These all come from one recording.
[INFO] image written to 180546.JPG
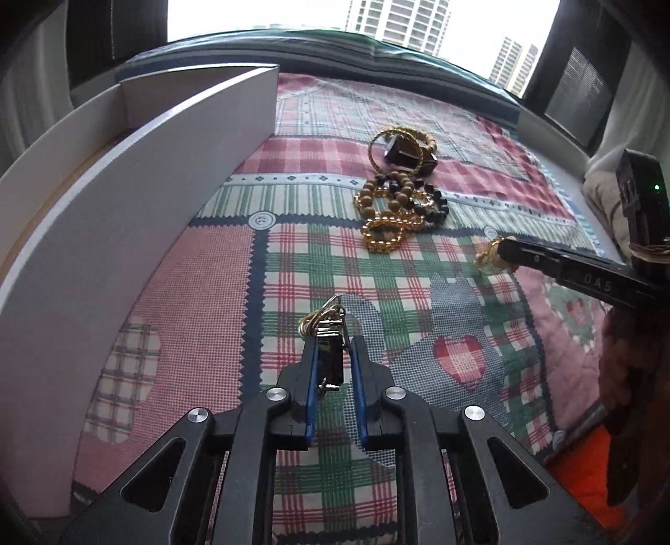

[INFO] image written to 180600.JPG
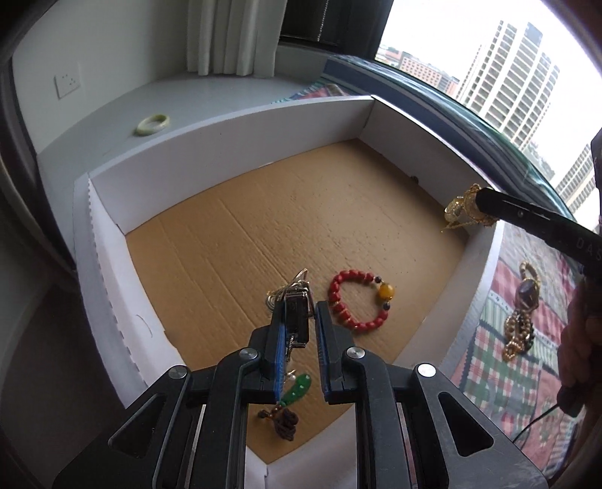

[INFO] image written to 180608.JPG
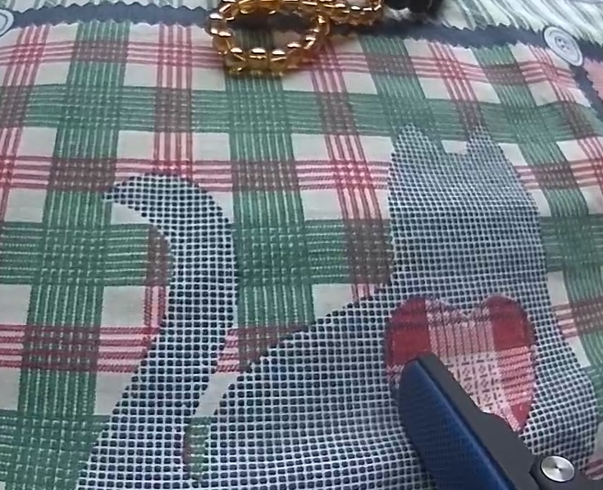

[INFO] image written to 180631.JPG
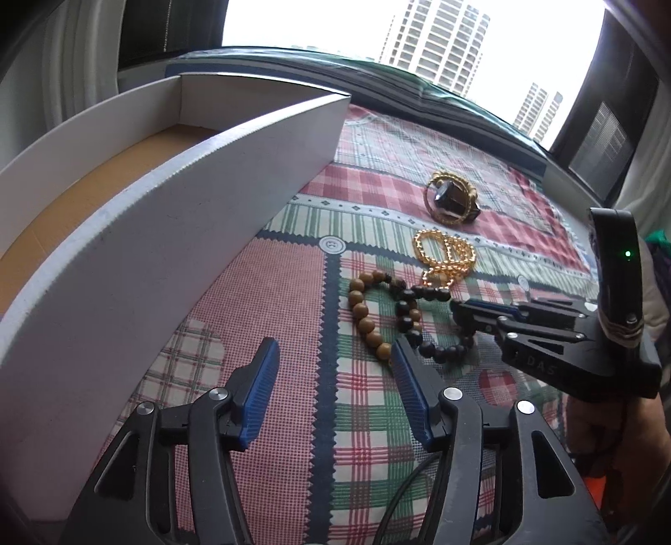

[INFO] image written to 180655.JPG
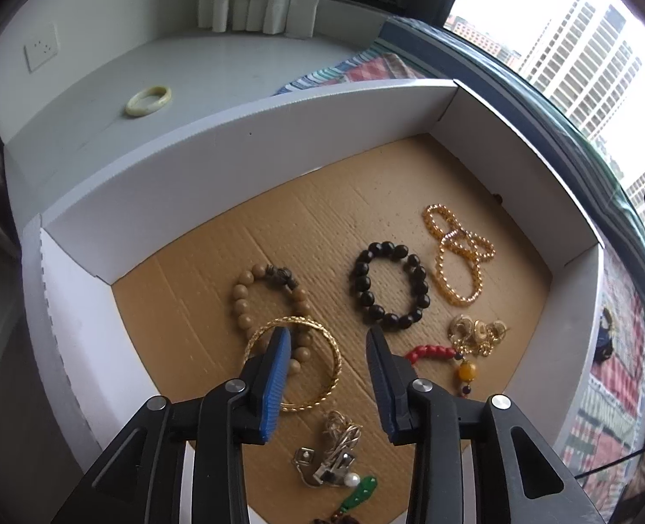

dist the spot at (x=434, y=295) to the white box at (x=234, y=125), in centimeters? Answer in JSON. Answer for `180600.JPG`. {"result_cm": 31.0}
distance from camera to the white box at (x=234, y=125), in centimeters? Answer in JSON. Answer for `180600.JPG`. {"result_cm": 22.6}
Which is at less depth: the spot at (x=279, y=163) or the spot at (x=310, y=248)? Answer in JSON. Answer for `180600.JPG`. {"result": "spot at (x=310, y=248)"}
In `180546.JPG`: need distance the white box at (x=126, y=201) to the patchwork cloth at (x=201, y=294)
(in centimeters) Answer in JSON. {"result_cm": 8.3}
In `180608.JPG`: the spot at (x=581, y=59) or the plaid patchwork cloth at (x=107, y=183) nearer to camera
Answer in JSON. {"result": "plaid patchwork cloth at (x=107, y=183)"}
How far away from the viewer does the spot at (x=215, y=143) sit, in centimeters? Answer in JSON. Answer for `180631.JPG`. {"result_cm": 11.4}
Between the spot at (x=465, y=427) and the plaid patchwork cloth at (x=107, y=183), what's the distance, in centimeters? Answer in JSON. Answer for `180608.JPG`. {"result_cm": 10.4}
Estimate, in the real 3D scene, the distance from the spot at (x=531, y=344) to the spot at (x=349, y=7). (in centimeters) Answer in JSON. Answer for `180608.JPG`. {"result_cm": 12.6}
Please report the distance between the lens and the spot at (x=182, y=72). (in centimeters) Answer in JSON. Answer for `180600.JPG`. {"result_cm": 58.9}
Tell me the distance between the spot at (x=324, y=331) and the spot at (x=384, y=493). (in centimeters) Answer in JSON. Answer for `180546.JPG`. {"result_cm": 10.3}
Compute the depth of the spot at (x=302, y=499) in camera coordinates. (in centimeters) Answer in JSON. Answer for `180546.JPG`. {"result_cm": 10.0}
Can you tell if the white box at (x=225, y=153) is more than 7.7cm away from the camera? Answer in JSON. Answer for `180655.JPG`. {"result": true}
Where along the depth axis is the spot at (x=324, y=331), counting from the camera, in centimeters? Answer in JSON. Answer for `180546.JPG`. {"result_cm": 12.3}
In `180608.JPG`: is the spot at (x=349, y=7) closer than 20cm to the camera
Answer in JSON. {"result": true}
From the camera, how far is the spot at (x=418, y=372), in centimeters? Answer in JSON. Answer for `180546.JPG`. {"result_cm": 15.6}
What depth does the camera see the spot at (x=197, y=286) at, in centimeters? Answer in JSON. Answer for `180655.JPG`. {"result_cm": 18.9}
